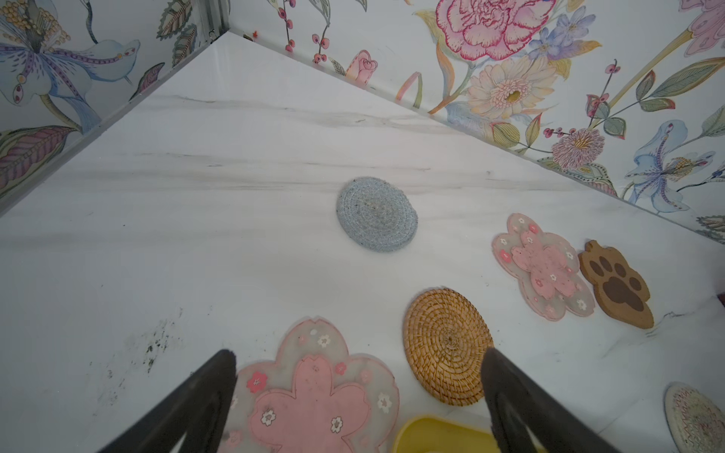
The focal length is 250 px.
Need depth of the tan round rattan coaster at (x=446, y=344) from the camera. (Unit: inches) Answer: It's about 11 in away.
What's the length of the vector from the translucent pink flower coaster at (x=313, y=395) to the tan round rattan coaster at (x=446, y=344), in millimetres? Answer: It comes to 143 mm.
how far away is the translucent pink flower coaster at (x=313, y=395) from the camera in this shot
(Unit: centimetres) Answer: Approximately 22 cm.
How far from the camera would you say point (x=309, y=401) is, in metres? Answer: It's 0.22 m away.
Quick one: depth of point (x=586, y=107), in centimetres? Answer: It's about 45 cm away.
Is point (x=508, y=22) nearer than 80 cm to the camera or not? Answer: yes
